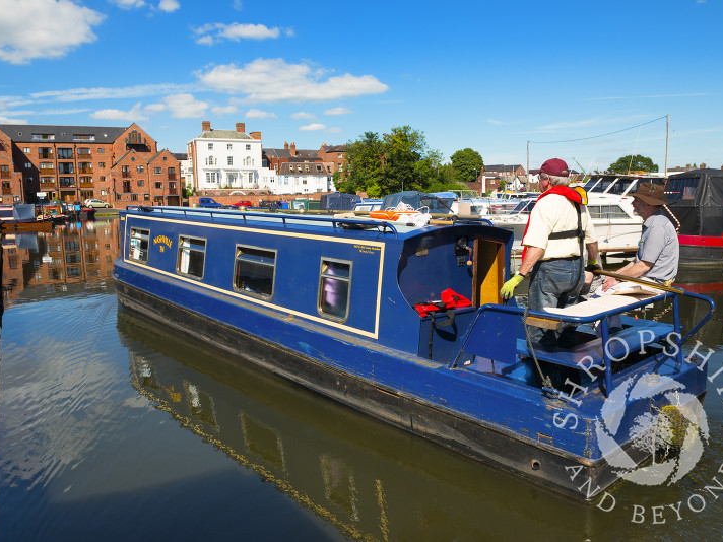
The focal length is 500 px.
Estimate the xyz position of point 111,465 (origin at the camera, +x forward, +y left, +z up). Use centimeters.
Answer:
(560, 278, -216)

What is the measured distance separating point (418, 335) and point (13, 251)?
84.3 feet

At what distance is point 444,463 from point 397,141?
4472 centimetres

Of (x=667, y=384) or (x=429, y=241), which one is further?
(x=429, y=241)

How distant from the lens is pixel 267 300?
7.72 m

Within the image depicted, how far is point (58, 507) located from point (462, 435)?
4.07 metres

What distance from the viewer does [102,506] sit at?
4.92 m

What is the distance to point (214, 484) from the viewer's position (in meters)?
5.28

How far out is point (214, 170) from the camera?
7090cm

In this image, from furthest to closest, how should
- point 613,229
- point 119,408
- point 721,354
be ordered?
point 613,229, point 721,354, point 119,408

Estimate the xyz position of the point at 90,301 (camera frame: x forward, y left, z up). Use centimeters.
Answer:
(1302, 700, -80)

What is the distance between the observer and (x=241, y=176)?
7245 centimetres

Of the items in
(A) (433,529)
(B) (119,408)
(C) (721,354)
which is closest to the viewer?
(A) (433,529)

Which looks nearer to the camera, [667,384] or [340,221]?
[667,384]

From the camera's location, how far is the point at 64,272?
17699 mm

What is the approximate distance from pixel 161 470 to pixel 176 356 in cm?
376

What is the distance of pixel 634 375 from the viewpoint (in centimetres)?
491

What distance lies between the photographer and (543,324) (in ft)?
14.0

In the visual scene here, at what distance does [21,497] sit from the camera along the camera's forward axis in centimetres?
508

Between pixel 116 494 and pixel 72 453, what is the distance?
1163 millimetres

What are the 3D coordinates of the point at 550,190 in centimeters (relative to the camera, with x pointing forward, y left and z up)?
(477, -180, 77)

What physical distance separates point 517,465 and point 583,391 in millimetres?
949
